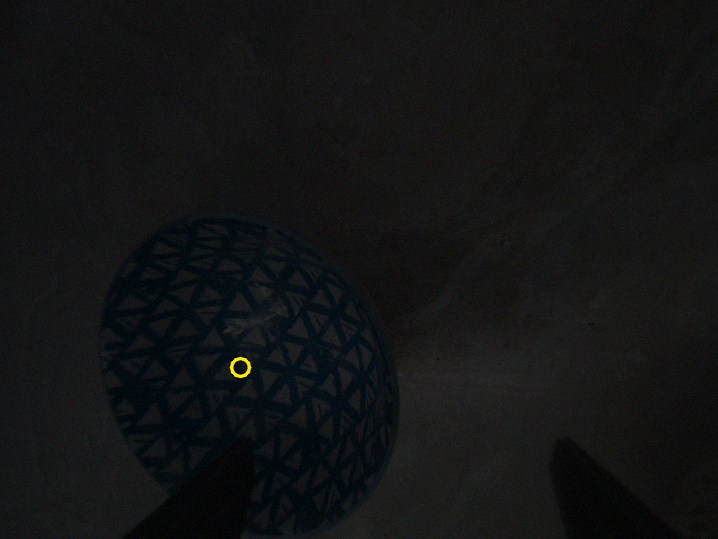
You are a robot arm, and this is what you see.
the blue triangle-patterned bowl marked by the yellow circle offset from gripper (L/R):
0.079 m to the left
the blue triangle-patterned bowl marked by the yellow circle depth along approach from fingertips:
0.062 m
